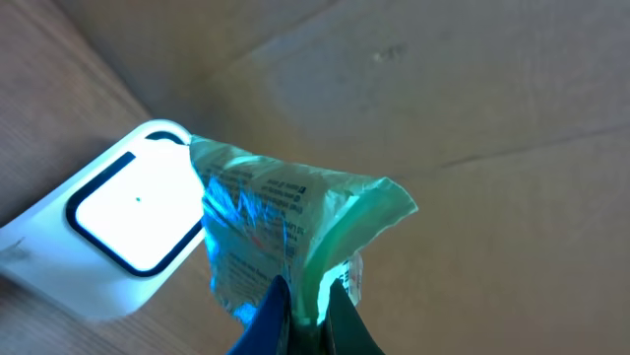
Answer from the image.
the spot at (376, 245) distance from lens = 13 in
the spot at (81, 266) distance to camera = 7 in
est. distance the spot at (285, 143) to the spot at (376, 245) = 6 in
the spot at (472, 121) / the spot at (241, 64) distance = 7 in
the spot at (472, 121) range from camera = 9 in
